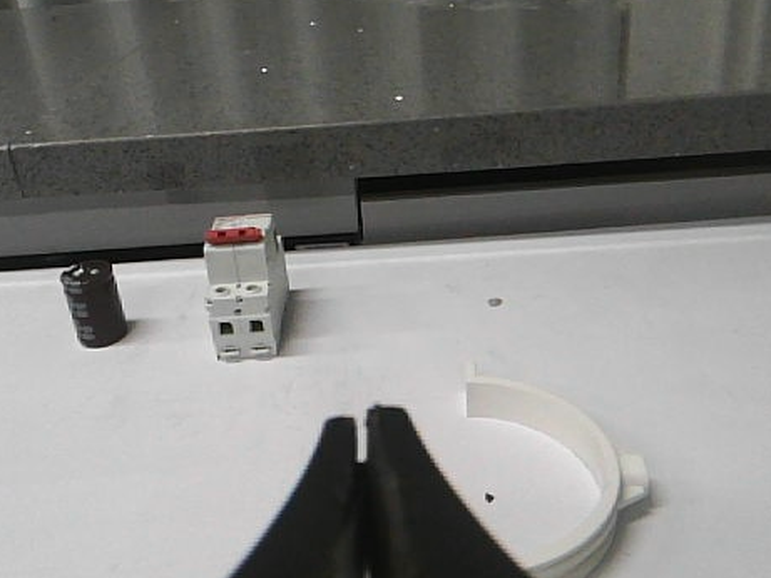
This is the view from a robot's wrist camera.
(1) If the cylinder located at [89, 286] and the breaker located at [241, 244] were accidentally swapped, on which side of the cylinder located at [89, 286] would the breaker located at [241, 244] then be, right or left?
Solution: left
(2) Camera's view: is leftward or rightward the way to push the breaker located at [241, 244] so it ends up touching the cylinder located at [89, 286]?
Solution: leftward
